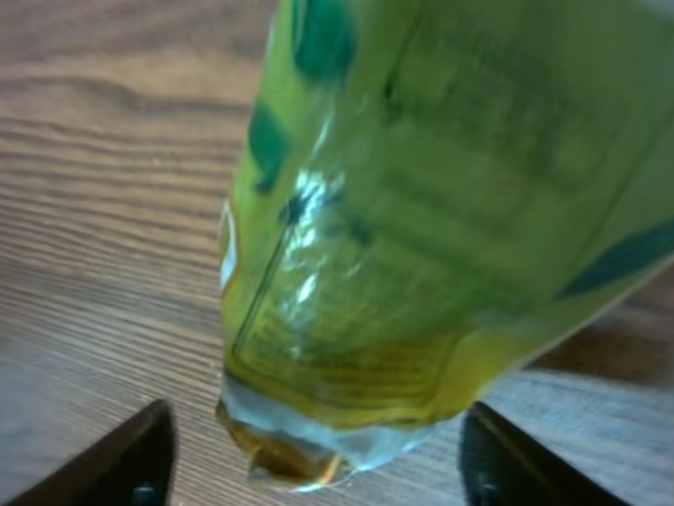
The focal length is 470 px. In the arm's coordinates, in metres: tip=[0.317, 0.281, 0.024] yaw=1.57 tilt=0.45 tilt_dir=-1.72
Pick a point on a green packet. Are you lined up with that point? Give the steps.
Green packet: pixel (509, 145)
Where the gripper would land: (314, 426)
Gap right in the picture ≈ 0.028 m
Gap up in the picture ≈ 0.056 m
Picture right, in the arm's axes = (cos(yaw), sin(yaw)) = (cos(1.57), sin(1.57)) = (0.001, 1.000)
Picture up, in the arm's axes = (-sin(yaw), cos(yaw)) = (-1.000, 0.001)
Move = gap right * picture right + gap up * picture up = 0.028 * (0.001, 1.000) + 0.056 * (-1.000, 0.001) = (-0.056, 0.028) m
Goal = tip + move = (0.317, 0.281) + (-0.056, 0.028) = (0.261, 0.309) m
Length of the move = sqrt((-0.056)^2 + 0.028^2) = 0.063 m
Lined up (within 0.02 m)? 0.063 >= 0.02, so no
